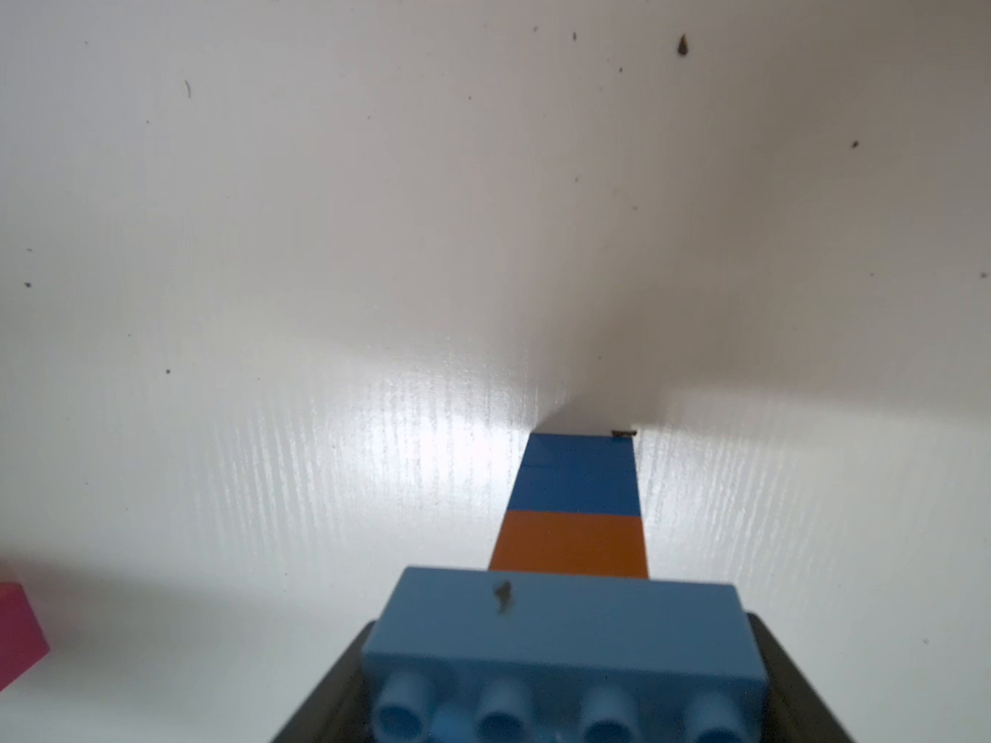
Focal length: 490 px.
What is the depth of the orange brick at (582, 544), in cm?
10.3
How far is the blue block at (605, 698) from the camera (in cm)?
7.4
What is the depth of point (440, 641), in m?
0.075
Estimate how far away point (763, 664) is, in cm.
7.7
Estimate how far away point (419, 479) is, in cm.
15.5
